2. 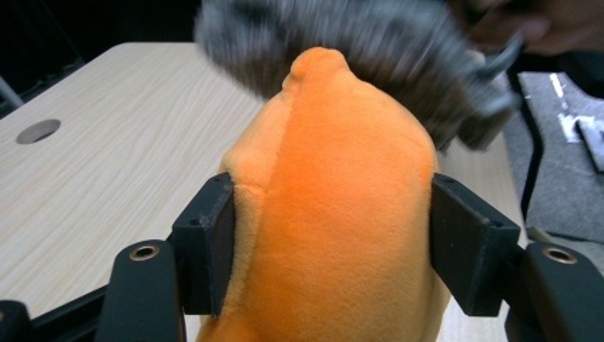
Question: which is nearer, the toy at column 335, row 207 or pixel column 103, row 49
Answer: the toy at column 335, row 207

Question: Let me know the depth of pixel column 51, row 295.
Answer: 21.9 cm

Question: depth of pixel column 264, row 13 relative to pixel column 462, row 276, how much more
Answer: 4.9 cm

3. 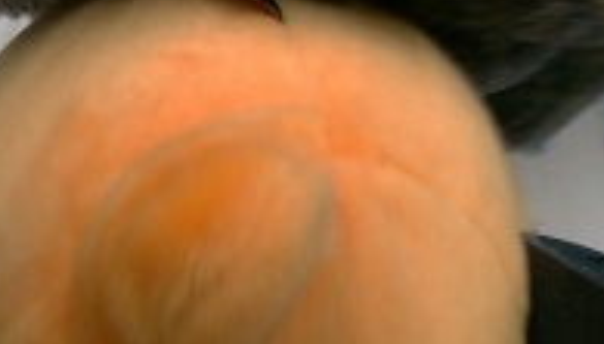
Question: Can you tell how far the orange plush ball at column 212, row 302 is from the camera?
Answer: 7.1 cm

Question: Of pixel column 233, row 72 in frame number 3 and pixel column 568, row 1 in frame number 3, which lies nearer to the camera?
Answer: pixel column 233, row 72 in frame number 3

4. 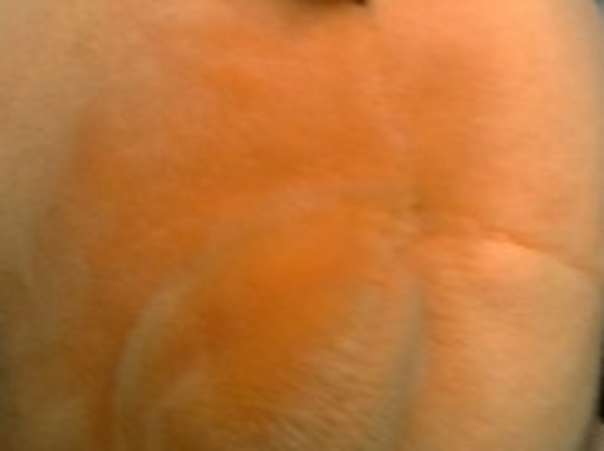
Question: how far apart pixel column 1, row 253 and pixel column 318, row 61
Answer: 4.2 cm

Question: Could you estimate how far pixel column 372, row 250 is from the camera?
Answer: 7.2 cm

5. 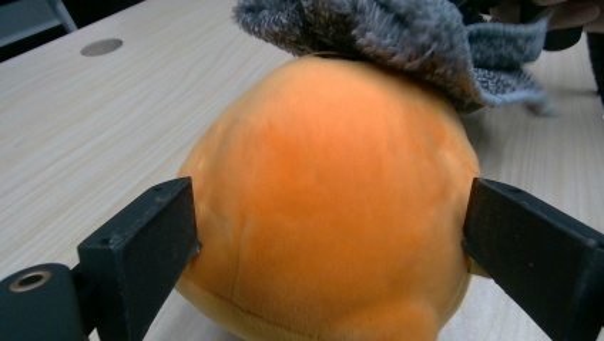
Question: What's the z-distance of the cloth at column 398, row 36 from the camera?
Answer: 11.1 cm

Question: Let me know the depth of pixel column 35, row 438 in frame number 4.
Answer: 8.0 cm

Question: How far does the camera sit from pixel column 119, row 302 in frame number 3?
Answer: 7.2 cm

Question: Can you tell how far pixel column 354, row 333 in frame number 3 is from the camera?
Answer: 7.5 cm

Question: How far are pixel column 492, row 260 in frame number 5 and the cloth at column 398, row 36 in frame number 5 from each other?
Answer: 8.0 cm

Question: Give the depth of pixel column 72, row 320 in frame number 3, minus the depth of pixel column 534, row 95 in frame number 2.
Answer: -124.6 cm

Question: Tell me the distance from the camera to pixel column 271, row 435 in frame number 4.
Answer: 6.6 cm

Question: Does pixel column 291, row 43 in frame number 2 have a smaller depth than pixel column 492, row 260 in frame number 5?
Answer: no

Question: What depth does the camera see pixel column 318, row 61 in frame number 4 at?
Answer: 7.6 cm

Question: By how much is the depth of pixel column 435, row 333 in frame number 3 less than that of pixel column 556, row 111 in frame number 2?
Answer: 114.7 cm

